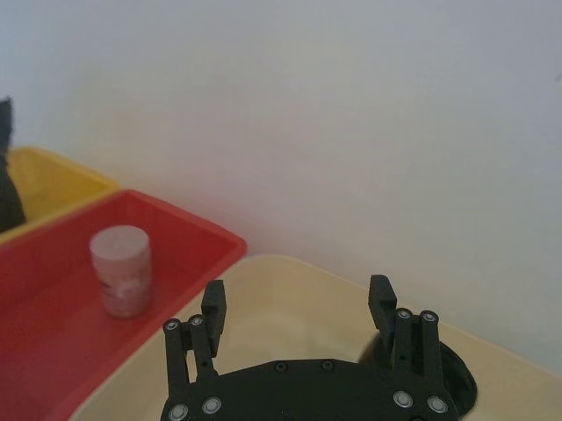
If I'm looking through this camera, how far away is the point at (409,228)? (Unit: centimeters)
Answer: The point at (409,228) sits about 32.1 centimeters away.
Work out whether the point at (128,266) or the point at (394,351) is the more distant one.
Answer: The point at (128,266) sits farther back.
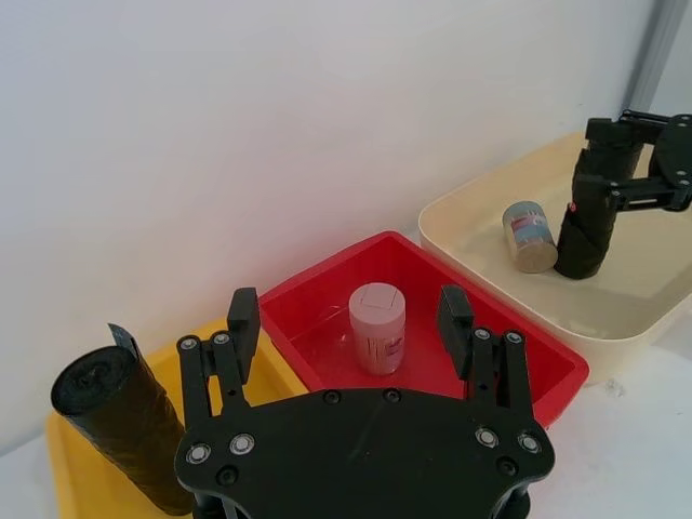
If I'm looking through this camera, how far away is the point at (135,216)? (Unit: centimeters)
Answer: The point at (135,216) sits about 36.1 centimeters away.
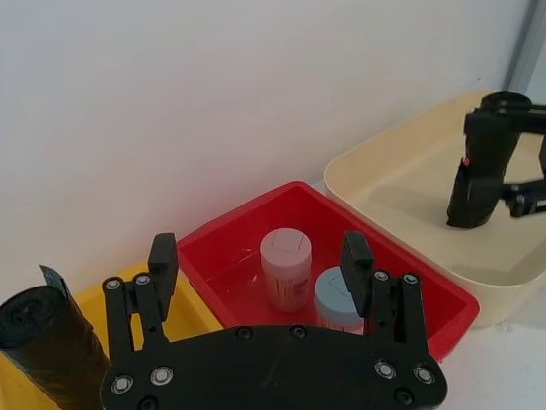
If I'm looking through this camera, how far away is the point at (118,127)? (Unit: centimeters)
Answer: The point at (118,127) sits about 36.7 centimeters away.
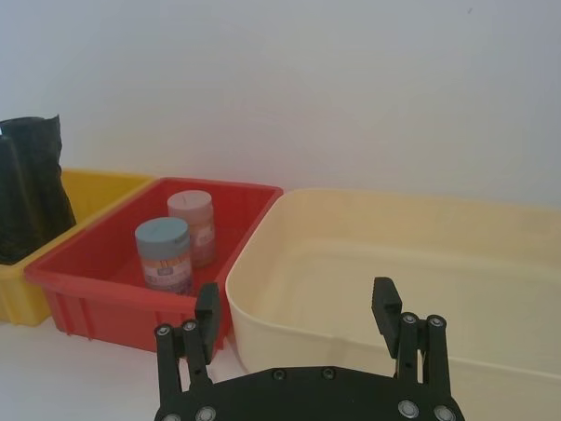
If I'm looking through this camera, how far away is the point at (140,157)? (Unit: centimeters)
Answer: The point at (140,157) sits about 60.6 centimeters away.
